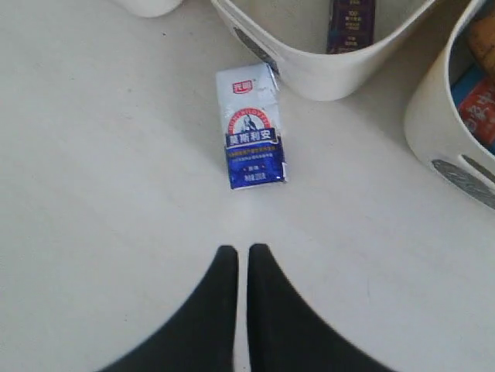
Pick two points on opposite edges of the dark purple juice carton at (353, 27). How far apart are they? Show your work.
Physical span ≈ 3.6 cm
Edges: (329, 26), (374, 28)
Apparent span = √((374 - 329)² + (28 - 26)²) = 45 px
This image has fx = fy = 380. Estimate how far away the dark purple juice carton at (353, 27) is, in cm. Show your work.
Depth = focal length × physical span / apparent span = 380 × 3.6 / 45 = 30.4 cm
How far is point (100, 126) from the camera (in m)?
0.395
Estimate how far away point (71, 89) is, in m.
0.405
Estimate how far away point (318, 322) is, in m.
0.077
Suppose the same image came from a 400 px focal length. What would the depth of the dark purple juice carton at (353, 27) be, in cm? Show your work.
Depth = focal length × physical span / apparent span = 400 × 3.6 / 45 = 32.0 cm
